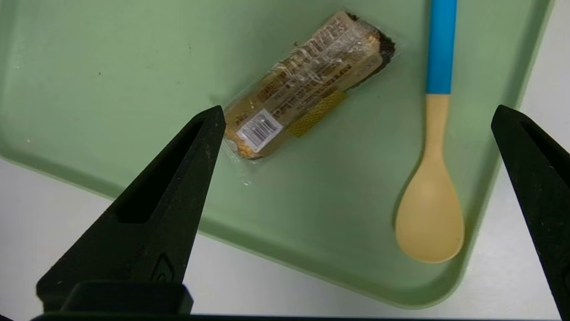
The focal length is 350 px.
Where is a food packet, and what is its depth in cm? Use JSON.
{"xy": [347, 52], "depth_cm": 19.8}
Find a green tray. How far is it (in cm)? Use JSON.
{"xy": [148, 21], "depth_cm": 25.7}
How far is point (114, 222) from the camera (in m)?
0.071
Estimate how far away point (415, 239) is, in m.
0.220
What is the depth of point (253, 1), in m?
0.241
